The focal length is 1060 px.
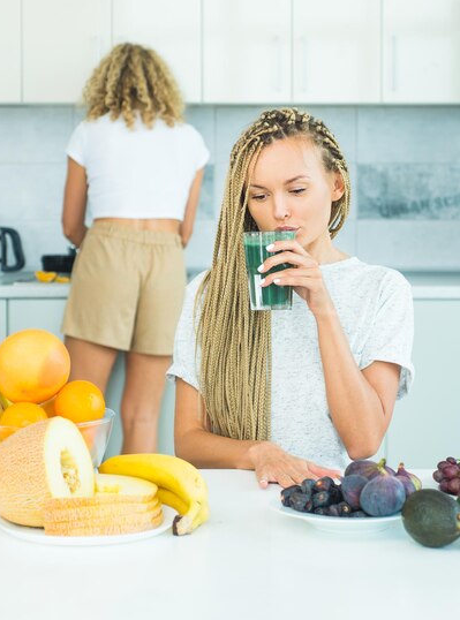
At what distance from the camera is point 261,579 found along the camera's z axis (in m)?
1.04

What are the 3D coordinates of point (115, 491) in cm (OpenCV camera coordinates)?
(-13, 21, 121)

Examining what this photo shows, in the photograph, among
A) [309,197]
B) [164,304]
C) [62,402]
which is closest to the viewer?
[62,402]

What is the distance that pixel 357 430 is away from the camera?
1687 millimetres

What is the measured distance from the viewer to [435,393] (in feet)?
10.7

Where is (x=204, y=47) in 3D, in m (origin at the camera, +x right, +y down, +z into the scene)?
(-0.08, -0.86, 3.46)

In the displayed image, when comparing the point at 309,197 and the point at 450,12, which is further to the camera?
the point at 450,12

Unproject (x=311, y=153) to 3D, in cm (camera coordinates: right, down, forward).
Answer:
(14, -26, 177)

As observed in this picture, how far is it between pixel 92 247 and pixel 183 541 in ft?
6.65

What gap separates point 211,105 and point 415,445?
1.43 meters

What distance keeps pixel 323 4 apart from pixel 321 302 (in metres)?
2.08

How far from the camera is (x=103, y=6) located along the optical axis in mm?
3445

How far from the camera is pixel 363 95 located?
348 cm

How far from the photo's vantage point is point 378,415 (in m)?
1.69

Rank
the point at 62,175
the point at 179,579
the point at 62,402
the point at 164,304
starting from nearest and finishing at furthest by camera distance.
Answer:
1. the point at 179,579
2. the point at 62,402
3. the point at 164,304
4. the point at 62,175

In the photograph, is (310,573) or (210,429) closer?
(310,573)

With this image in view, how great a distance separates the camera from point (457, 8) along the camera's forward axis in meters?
3.47

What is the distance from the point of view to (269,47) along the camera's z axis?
136 inches

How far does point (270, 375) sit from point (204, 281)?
0.65ft

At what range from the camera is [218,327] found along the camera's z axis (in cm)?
173

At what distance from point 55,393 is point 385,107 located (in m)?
2.68

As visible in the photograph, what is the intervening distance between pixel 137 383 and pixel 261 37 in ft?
3.95

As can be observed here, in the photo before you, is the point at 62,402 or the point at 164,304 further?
the point at 164,304
